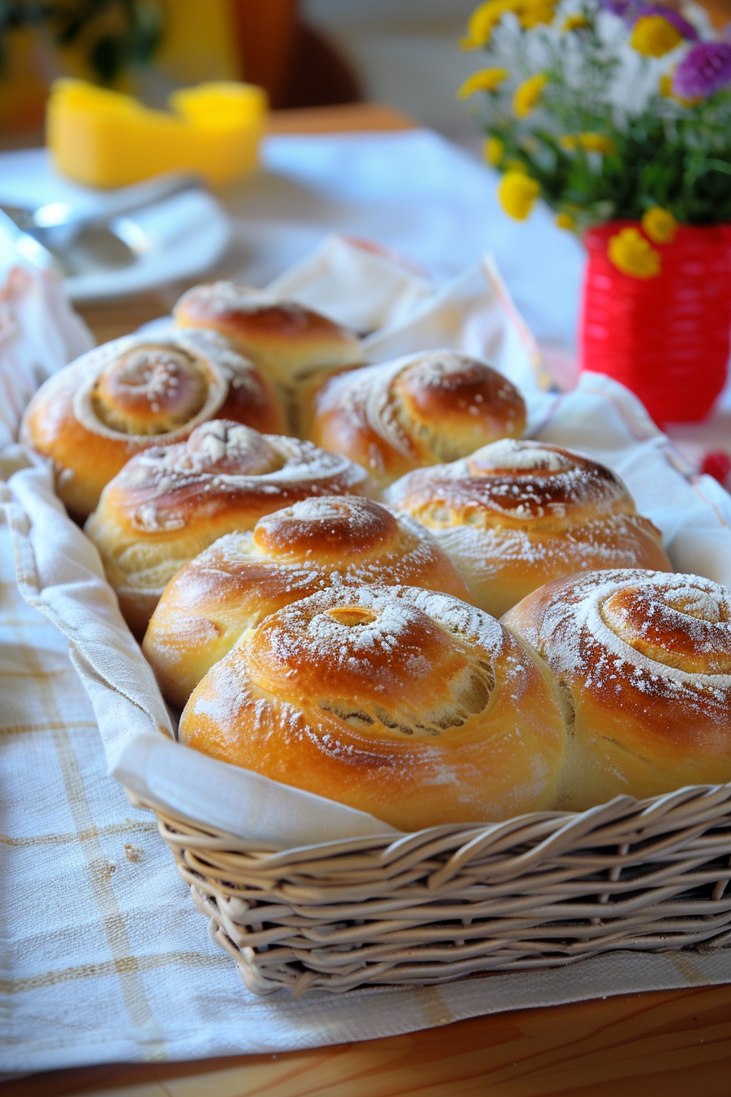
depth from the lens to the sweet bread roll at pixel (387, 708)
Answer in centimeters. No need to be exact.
43cm
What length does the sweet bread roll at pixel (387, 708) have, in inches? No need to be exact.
4in
